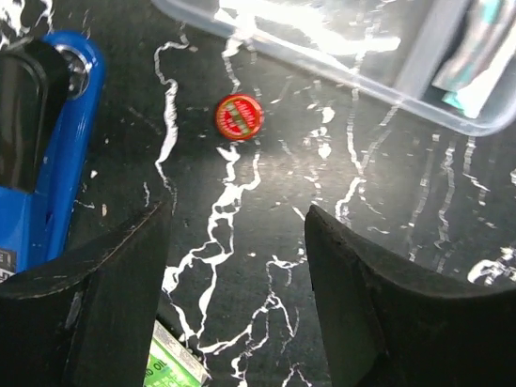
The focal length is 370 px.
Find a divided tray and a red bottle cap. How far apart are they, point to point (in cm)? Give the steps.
Divided tray: pixel (322, 23), depth ≈ 19.9 cm
Red bottle cap: pixel (239, 116), depth ≈ 20.6 cm
Offset across the image ≈ 6.8 cm
Depth offset = 20.6 - 19.9 = 0.7 cm
Distance = sqrt(offset across the image^2 + depth offset^2) = sqrt(6.8^2 + 0.7^2) = 6.8 cm
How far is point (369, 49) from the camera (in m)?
0.205
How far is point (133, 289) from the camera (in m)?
0.101
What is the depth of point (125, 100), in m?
0.207
